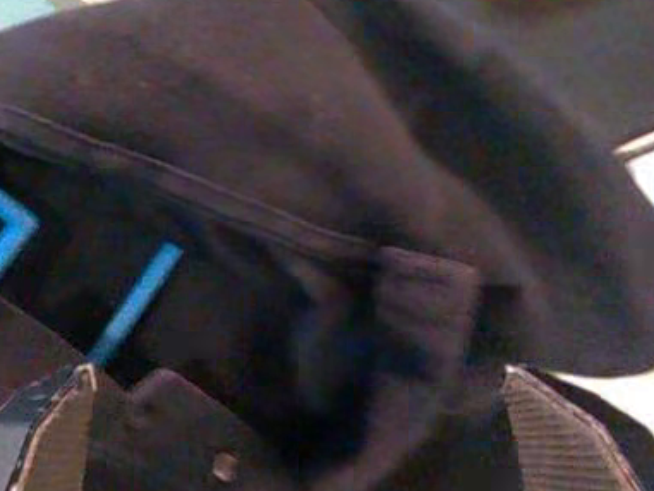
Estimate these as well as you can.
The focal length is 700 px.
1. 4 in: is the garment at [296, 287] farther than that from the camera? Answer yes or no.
yes
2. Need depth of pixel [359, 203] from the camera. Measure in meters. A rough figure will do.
0.16 m, roughly.
